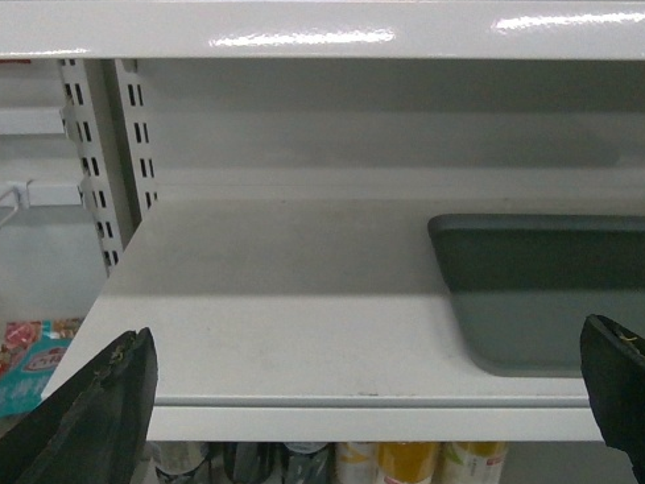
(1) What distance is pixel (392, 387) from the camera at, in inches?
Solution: 17 in
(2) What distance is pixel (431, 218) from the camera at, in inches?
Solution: 24 in
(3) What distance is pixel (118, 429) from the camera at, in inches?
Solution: 3 in
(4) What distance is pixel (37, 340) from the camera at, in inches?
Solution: 30 in
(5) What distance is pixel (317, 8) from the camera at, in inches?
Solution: 9 in
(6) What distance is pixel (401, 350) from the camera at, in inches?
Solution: 18 in
